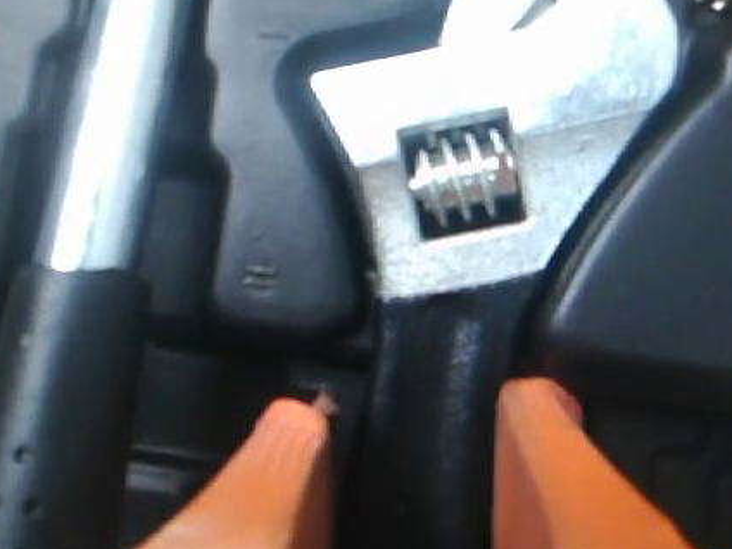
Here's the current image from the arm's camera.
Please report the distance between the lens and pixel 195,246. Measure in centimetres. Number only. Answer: 12.6
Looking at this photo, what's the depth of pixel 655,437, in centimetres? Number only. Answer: 12.5
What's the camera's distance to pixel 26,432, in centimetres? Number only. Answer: 11.1
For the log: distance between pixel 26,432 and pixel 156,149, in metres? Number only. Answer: 0.041
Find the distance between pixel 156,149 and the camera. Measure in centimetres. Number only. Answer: 12.4
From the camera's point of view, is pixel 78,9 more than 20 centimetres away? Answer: no
